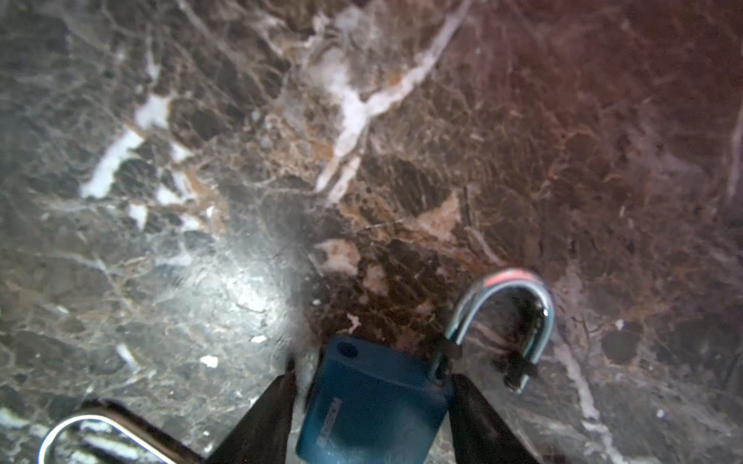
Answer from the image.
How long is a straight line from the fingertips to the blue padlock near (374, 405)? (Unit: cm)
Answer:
1.7
